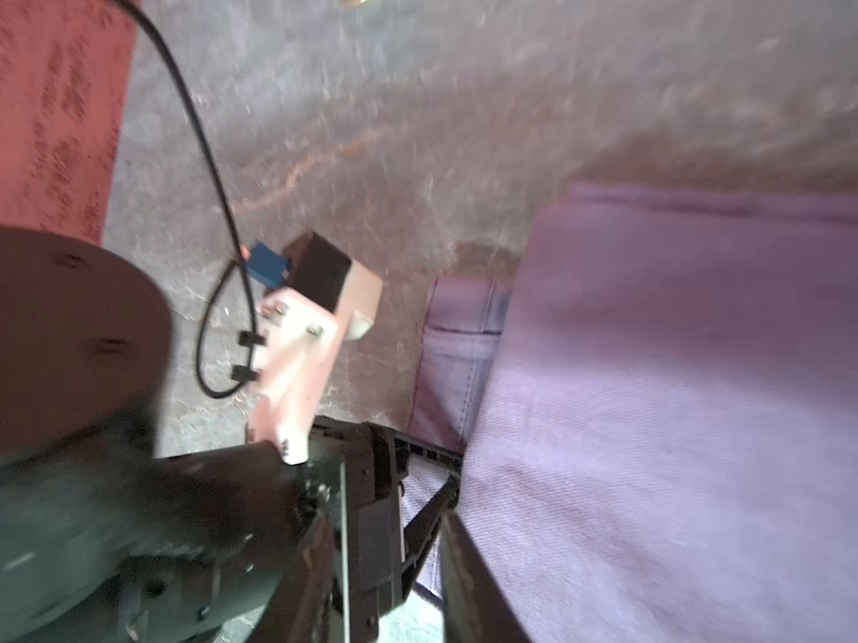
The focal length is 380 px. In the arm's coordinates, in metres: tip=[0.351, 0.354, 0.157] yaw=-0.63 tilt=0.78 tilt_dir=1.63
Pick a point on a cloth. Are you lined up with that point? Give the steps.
Cloth: at (689, 508)
Where the gripper would land if lowered vertically: (486, 459)
Gap right in the image ≈ 0.073 m
Gap up in the image ≈ -0.007 m
Image right, in the arm's axes = (cos(yaw), sin(yaw)) = (cos(-0.63), sin(-0.63)) = (0.808, -0.589)
Image up, in the arm's axes = (-sin(yaw), cos(yaw)) = (0.589, 0.808)
Move = gap right × image right + gap up × image up = 0.073 × (0.808, -0.589) + (-0.007) × (0.589, 0.808) = (0.055, -0.049) m
Target = tip + move = (0.351, 0.354) + (0.055, -0.049) = (0.406, 0.305) m
Length of the move = √(0.055² + (-0.049)²) = 0.074 m
Lined up (within 0.02 m)? 0.074 ≥ 0.02, so no
